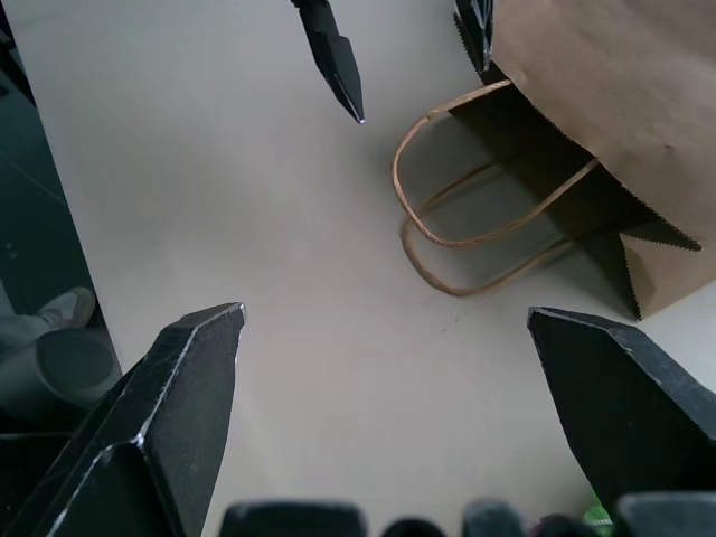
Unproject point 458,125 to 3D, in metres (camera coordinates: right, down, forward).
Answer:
(0.072, -0.097, 0.301)

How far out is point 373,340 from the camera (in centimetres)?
23.3

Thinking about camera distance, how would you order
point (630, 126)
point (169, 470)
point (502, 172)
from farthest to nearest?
point (502, 172) > point (630, 126) > point (169, 470)

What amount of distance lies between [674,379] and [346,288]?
0.190 meters

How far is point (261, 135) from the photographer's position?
0.996 feet

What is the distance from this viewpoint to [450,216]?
0.270 meters

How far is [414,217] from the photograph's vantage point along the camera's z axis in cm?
26.8

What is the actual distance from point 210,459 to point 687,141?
0.790 feet

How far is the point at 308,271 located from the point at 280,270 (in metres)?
0.016

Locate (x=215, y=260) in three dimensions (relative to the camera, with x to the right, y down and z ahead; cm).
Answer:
(-8.0, -0.5, 25.9)

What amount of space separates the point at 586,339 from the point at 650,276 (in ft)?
0.633

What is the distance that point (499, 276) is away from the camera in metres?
0.250

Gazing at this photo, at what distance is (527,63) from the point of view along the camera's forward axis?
24.1 cm

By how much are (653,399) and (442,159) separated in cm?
24.1

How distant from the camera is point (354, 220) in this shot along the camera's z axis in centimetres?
26.8

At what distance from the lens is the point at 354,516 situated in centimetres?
5.4

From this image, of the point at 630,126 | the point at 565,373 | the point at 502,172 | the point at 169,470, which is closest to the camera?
the point at 169,470

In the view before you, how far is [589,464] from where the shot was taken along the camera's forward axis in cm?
7.9

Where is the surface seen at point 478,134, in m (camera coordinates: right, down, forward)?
(0.085, -0.090, 0.298)

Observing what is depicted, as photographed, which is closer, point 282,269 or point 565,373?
point 565,373

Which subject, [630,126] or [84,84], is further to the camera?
[84,84]

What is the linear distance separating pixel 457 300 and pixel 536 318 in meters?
0.140

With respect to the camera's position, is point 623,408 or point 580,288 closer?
point 623,408
